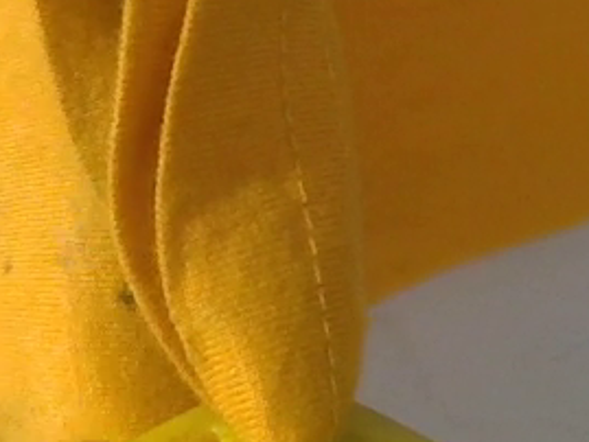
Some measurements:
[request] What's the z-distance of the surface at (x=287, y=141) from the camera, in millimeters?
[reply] About 80 mm.
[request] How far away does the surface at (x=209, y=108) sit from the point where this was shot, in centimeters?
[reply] About 7.7 cm.
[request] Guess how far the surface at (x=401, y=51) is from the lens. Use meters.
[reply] About 0.213 m.
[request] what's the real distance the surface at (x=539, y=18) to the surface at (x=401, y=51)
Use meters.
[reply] About 0.044 m.
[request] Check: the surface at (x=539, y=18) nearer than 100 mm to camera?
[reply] No.
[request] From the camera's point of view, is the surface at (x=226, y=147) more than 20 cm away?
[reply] No.
